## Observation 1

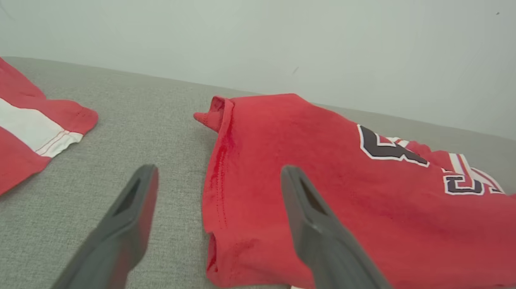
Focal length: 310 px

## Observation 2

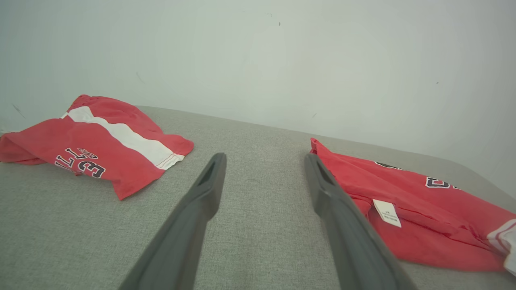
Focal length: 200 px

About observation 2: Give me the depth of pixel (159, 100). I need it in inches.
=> about 25.2 inches
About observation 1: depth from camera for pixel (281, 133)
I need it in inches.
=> about 10.7 inches
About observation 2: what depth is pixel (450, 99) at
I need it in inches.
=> about 26.2 inches
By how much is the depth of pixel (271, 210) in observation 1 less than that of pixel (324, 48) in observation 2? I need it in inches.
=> 13.2 inches
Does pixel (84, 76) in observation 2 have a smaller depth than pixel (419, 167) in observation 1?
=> nope
